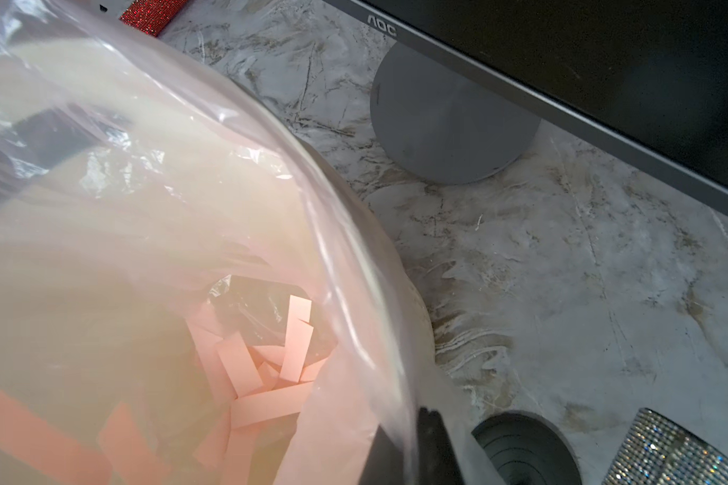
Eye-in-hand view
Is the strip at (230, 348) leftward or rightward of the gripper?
I'd say left.
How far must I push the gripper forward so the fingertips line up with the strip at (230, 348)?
Looks like 16.3 centimetres.
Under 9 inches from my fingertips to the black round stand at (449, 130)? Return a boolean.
false
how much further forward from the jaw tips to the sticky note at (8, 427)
6.1 centimetres ahead.
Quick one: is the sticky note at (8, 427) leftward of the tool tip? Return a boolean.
true
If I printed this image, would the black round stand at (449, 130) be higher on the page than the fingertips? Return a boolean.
True.
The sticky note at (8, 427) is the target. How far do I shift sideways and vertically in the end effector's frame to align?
It's 21.8 centimetres to the left and 8.6 centimetres down in the gripper's frame.
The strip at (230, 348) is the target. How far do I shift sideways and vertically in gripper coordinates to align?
To center the strip at (230, 348) on the tool axis, the gripper moves 15.6 centimetres to the left and 13.1 centimetres down.
